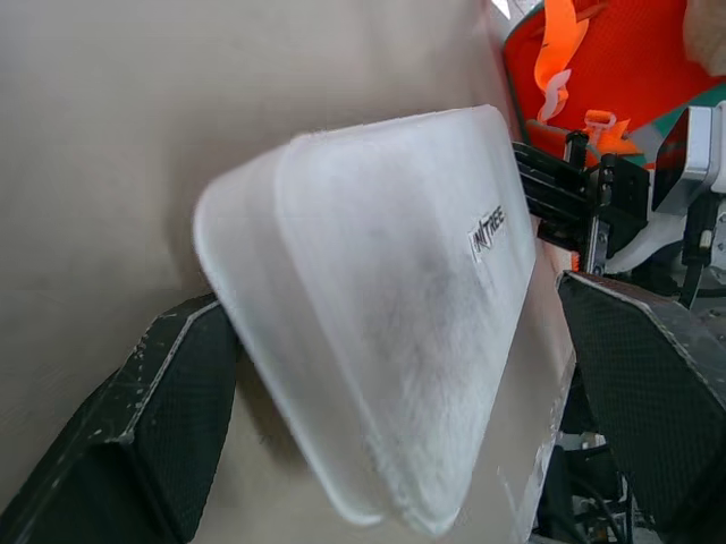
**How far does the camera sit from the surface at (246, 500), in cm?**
9 cm

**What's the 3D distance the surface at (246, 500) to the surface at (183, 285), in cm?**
5 cm

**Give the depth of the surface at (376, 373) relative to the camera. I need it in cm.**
8 cm

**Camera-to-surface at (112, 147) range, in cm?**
8 cm

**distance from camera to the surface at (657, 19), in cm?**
31 cm

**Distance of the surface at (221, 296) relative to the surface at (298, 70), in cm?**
9 cm

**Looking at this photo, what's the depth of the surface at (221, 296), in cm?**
8 cm

